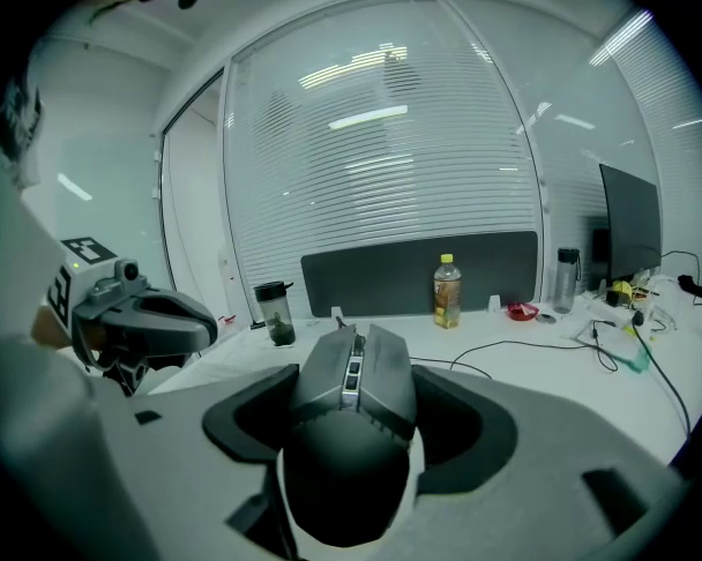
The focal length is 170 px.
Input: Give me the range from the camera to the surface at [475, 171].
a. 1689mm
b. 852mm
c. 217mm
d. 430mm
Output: d
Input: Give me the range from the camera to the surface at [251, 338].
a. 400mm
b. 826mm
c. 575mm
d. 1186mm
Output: c
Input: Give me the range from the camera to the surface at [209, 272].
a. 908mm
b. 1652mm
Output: b
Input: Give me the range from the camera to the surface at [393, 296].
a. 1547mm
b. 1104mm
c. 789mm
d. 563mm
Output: d
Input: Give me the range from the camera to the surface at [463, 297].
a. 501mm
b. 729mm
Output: a
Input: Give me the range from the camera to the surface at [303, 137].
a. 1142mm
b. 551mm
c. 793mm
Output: b
